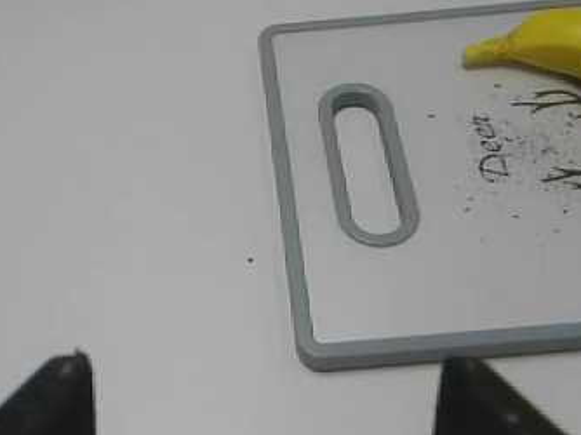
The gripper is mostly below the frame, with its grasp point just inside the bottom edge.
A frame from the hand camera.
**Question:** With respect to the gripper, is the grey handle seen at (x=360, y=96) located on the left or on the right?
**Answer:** I'd say right.

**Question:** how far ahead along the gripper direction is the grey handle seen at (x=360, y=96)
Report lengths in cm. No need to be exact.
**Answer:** 36 cm along the approach axis.

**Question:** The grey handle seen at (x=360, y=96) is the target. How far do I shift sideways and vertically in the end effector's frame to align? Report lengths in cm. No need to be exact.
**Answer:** It's 6 cm to the right and 4 cm down in the gripper's frame.

